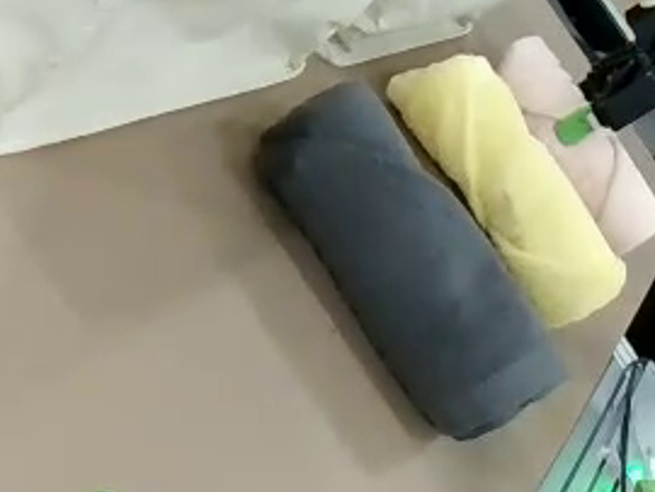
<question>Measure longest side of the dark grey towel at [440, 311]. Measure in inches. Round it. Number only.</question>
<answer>8</answer>
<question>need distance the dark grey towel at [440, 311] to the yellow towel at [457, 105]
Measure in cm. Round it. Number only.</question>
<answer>21</answer>
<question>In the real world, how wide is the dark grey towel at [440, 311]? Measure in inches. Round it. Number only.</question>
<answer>3</answer>
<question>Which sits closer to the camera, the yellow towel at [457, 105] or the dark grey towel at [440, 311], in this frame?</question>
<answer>dark grey towel</answer>
